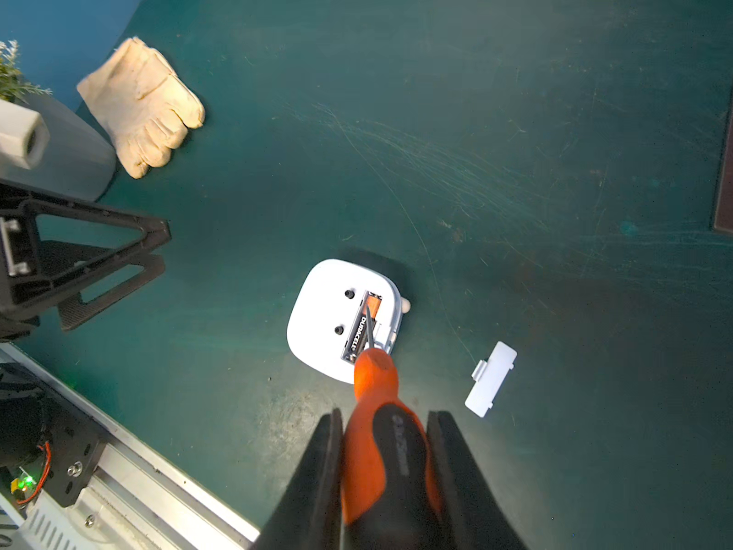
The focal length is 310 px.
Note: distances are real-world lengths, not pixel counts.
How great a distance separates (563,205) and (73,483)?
0.546 meters

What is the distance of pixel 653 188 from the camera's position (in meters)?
0.264

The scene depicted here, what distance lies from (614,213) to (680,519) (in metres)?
0.213

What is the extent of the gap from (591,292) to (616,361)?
5.3 cm

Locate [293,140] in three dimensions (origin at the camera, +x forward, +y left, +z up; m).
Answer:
(0.389, 0.092, 0.161)

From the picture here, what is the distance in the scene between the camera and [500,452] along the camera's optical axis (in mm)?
249

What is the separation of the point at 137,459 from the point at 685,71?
657 millimetres

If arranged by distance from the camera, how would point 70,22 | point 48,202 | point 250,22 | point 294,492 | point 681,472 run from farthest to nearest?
point 70,22, point 250,22, point 681,472, point 48,202, point 294,492

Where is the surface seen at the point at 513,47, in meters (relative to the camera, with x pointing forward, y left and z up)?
(0.337, -0.169, 0.243)

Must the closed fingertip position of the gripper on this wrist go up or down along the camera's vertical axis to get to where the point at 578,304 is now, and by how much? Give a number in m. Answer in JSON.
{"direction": "up", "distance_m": 0.024}

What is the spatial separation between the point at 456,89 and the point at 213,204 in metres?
0.325

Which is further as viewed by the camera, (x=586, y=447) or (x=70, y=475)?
(x=70, y=475)

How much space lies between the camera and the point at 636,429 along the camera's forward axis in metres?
0.229

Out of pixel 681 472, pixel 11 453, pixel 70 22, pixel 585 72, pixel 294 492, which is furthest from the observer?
pixel 70 22

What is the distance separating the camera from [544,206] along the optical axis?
0.937 ft

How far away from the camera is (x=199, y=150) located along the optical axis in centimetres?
43.0

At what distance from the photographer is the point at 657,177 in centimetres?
26.5

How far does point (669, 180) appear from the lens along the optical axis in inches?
10.32

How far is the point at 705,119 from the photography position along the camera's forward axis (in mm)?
265

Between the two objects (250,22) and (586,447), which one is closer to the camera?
(586,447)

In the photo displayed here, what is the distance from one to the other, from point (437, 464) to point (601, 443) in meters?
0.244

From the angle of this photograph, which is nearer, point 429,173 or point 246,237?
point 429,173

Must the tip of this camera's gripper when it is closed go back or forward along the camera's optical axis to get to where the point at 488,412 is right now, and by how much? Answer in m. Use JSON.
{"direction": "forward", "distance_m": 0.161}

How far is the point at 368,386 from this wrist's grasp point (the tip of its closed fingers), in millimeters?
15

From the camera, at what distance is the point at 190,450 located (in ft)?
1.054

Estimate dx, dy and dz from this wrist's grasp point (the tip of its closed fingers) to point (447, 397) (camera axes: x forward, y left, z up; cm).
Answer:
(17.2, -6.3, -5.1)

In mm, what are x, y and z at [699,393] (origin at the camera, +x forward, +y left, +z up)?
(224, -244, -81)
